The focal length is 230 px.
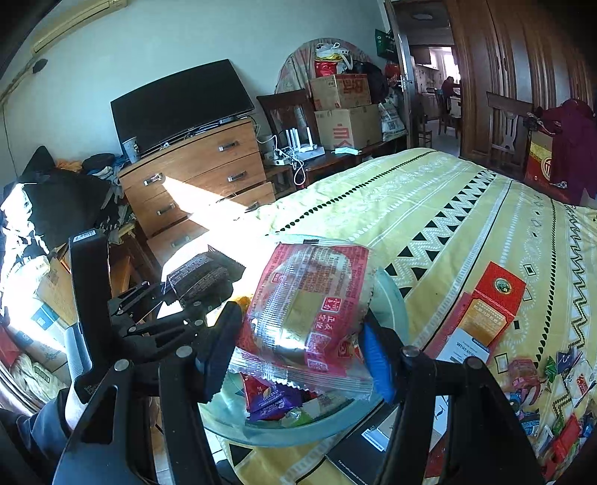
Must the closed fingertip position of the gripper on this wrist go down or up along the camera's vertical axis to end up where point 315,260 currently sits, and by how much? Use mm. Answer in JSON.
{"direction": "up", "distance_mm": 30}

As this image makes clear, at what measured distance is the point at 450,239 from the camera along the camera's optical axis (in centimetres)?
49.4

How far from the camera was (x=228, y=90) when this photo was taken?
1134mm

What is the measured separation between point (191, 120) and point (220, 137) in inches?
9.85

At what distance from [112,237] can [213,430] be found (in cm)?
120.0

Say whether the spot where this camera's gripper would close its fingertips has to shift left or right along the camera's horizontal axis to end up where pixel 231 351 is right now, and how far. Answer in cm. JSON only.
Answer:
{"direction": "left", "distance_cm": 2.9}

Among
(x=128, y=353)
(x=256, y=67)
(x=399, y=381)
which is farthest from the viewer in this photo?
(x=256, y=67)

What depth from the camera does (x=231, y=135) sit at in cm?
106.8

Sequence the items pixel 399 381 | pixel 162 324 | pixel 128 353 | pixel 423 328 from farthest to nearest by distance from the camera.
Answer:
1. pixel 423 328
2. pixel 162 324
3. pixel 128 353
4. pixel 399 381

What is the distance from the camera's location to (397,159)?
0.933m

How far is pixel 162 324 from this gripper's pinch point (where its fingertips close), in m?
0.106

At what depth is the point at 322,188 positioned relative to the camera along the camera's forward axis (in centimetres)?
79.3

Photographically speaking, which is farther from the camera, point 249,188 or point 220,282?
point 249,188

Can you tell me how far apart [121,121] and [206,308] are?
4.547 feet

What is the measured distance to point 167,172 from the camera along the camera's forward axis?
96.4 centimetres

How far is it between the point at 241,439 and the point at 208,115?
1.409 meters

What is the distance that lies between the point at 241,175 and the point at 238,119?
1.037ft

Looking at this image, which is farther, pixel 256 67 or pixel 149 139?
pixel 256 67

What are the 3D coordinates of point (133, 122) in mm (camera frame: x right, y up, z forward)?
(-926, 711, 899)

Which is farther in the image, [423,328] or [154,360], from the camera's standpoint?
[423,328]

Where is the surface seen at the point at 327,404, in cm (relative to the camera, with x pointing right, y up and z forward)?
(3.5, -18.0, 21.8)

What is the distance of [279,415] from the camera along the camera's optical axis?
211 mm

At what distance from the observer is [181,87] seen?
1.012 meters

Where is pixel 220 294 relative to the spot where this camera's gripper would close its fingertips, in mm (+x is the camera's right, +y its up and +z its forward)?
(-72, -7, 72)

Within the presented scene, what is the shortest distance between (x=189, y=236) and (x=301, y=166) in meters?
0.777

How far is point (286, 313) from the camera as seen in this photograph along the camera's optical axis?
0.105 metres

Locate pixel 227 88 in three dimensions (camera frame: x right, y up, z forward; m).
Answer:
(-0.436, 0.992, 1.130)
